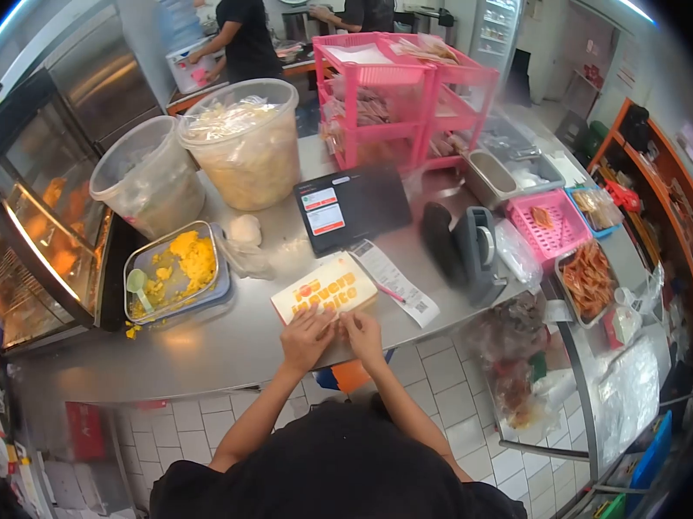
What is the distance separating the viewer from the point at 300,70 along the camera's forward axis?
1.27 m

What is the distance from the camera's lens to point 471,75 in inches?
18.56

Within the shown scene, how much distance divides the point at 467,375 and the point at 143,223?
1.41 metres

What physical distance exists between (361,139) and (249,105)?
11.86 inches

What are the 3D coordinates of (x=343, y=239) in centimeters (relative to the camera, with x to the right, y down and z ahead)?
(-0.7, -4.7, 61.6)

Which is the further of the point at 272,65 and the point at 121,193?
the point at 272,65

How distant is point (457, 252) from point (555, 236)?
383 millimetres

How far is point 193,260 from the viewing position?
56.7cm

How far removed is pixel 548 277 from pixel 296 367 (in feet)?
2.11

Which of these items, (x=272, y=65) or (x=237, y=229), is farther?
(x=272, y=65)

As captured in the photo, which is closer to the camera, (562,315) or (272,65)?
(562,315)

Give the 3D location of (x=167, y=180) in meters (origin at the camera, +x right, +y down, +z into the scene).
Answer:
(-0.449, -0.208, 0.545)

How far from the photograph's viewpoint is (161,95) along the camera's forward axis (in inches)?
41.56

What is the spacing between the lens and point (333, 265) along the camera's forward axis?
51.9 centimetres

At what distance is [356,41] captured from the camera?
20.93 inches

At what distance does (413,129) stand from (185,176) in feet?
1.87

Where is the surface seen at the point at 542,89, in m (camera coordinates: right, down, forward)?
(2.267, -1.942, 1.940)

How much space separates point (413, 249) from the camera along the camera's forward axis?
621 mm

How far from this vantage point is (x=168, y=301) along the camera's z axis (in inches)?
20.96

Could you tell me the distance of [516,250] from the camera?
1.860ft

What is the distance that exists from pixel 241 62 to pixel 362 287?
1.27 metres
